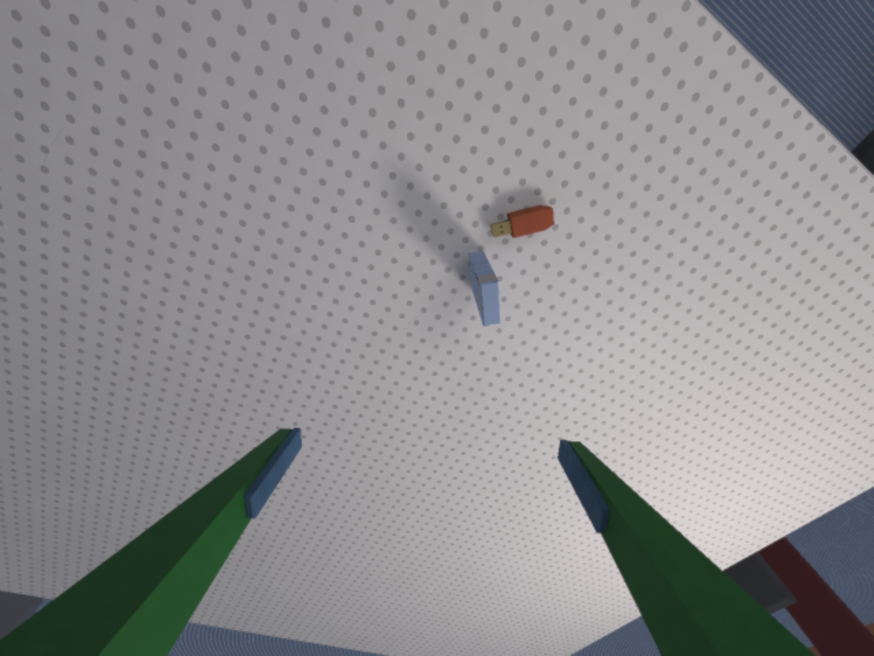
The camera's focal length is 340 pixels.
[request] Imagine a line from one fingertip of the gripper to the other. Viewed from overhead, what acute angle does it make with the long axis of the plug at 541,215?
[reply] 16°
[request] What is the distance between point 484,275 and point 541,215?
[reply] 0.057 metres
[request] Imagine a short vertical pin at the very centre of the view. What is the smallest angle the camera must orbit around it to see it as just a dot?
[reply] 30°
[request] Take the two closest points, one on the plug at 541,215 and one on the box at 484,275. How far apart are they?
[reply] 0.012 metres
